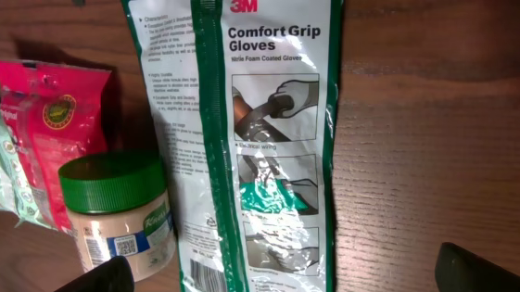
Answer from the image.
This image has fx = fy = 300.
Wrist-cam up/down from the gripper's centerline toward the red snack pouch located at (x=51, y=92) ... Up.
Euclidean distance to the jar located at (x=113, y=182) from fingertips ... 13.8 centimetres.
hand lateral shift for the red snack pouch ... Left: 17.4 centimetres.
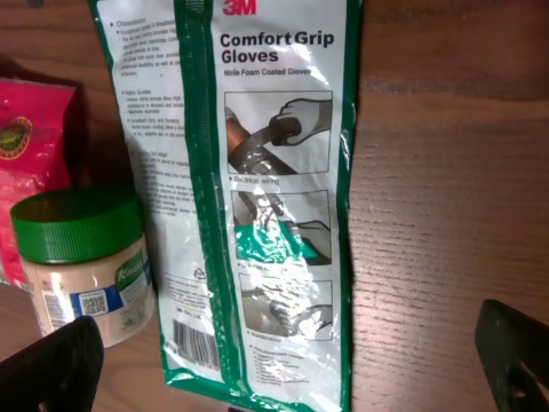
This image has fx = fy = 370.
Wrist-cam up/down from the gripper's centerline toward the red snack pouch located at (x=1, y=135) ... Up.
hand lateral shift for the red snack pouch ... Left: 17.0 centimetres.
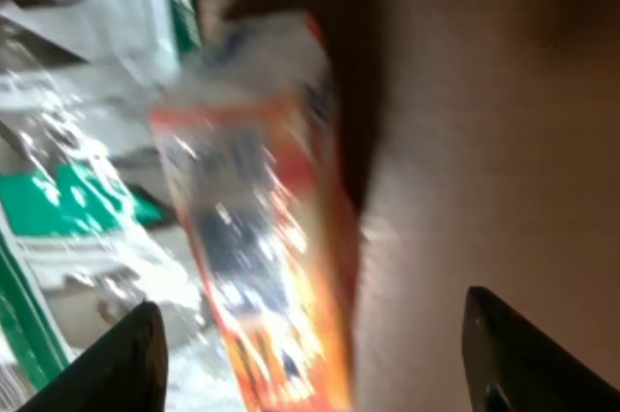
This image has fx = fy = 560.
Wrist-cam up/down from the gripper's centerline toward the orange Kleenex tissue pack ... Up.
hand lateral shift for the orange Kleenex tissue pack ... Left: 0.8 centimetres.
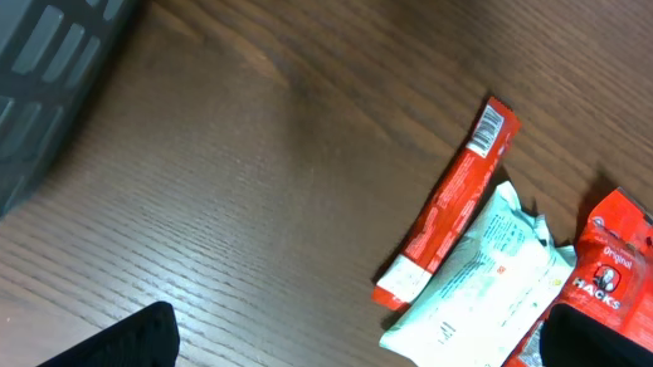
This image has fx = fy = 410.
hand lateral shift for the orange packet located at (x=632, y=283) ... Right: 18.4 centimetres.
